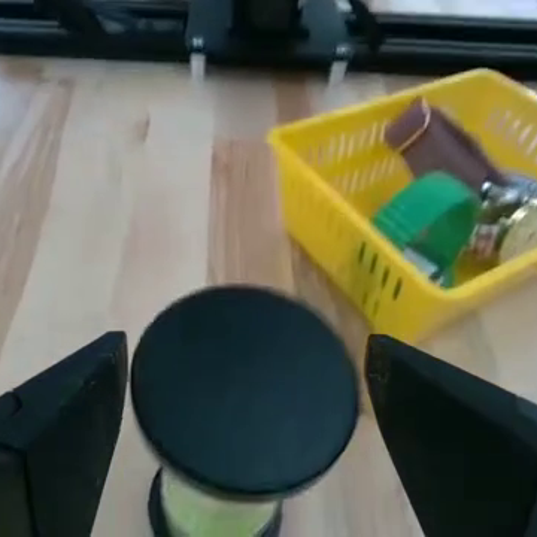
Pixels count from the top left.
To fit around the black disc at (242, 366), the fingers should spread 1.7 inches.
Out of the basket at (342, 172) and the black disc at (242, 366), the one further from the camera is the basket.
